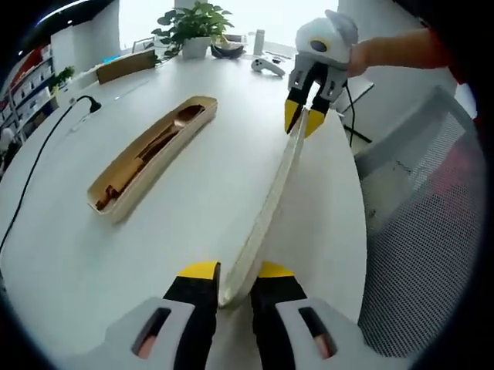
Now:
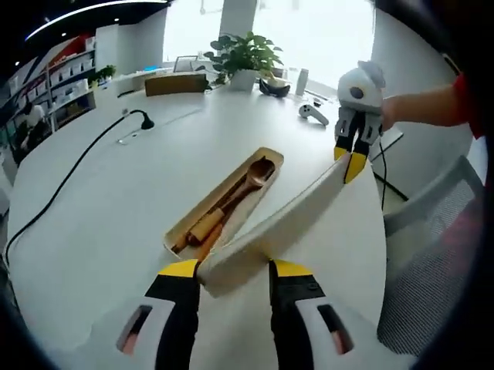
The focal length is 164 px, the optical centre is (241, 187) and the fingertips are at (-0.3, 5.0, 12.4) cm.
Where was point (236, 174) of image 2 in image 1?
[161, 124]
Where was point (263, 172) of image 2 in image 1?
[191, 116]
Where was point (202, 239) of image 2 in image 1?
[120, 189]
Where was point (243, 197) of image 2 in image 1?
[166, 143]
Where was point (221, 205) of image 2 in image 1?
[142, 154]
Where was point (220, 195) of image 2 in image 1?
[143, 146]
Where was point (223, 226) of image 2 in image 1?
[141, 172]
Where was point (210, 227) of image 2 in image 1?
[128, 177]
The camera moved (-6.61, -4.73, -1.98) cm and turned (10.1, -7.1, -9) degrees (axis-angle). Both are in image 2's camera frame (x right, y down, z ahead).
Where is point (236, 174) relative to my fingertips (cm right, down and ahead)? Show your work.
In image 1: (161, 124)
Lens distortion: too large to triangulate
Estimated depth ~ 24.1 cm
Right of the camera = (x - centre x) * depth / focal length = (236 - 241) * 24.1 / 164 = -0.7 cm
Down from the camera = (y - centre y) * depth / focal length = (174 - 187) * 24.1 / 164 = -1.9 cm
From the fingertips = (right, down, depth) - fingertips = (-0.7, -1.9, 24.1) - (-0.3, 5.0, 12.4) = (-0.4, -6.9, 11.7) cm
Is that point where the fingertips would close? no
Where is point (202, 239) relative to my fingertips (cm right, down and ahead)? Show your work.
In image 1: (120, 189)
Lens distortion: too large to triangulate
Estimated depth ~ 17.0 cm
Right of the camera ~ -4.3 cm
Down from the camera ~ 5.7 cm
From the fingertips = (right, down, depth) - fingertips = (-4.3, 5.7, 17.0) - (-0.3, 5.0, 12.4) = (-4.0, 0.7, 4.6) cm
Is that point where the fingertips would close? no
